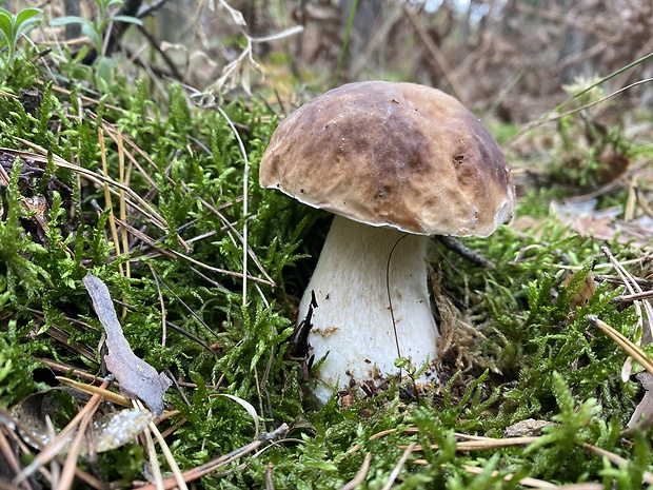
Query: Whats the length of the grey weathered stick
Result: 4.7cm.
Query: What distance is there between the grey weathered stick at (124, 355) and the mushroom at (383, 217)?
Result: 9.0cm.
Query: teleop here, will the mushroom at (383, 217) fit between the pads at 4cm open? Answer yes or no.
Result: No.
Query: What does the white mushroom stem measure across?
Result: 4.9cm.
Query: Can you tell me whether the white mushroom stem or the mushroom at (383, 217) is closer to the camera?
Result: The mushroom.
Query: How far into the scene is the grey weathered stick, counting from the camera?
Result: 17.3cm.
